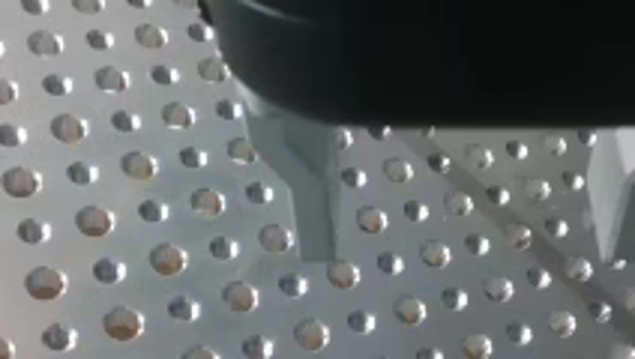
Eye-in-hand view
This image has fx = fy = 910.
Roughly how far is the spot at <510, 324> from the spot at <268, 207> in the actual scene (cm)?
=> 7.3 centimetres.
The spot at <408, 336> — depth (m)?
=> 0.235 metres.
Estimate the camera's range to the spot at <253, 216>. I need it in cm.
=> 24.3 centimetres.
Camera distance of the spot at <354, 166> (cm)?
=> 26.1 centimetres.
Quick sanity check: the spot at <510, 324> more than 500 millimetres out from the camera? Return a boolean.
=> False
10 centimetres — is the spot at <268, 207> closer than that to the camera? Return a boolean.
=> False
